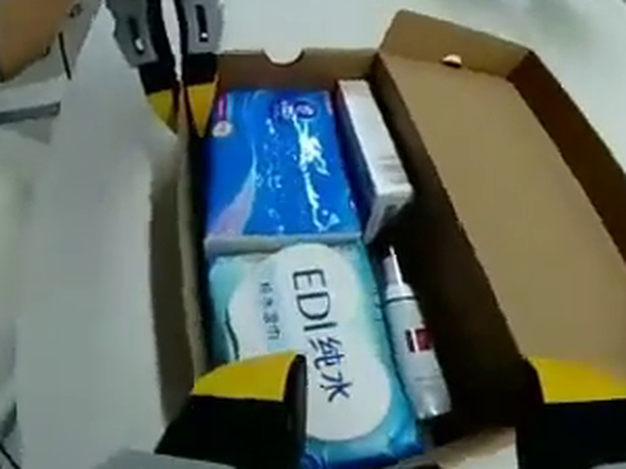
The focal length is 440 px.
Prompt: Is point (576, 59) less than 1 metre from the camera?
Response: Yes

Prompt: Looking at this photo, what's the depth of the blue pack at (299, 280)? Round it.
Response: 0.24 metres

Prompt: Identify the one closer to the camera: point (343, 342) or point (378, 280).
Response: Point (343, 342)

Prompt: Along the viewing direction, how far away is point (245, 188)? Round it.
Response: 0.28 metres

Prompt: Who's closer to the camera, point (359, 378) or point (122, 117)?
Response: Point (359, 378)

Prompt: Give the depth of point (115, 149) relative to the camera. Round it.
Response: 0.36 metres

Prompt: What is the distance between point (115, 149) and the blue pack at (299, 280), measured point to point? Round it.
Response: 0.23 metres

Prompt: how far is it point (378, 280) to point (576, 59)
Round it.
Response: 0.55 metres

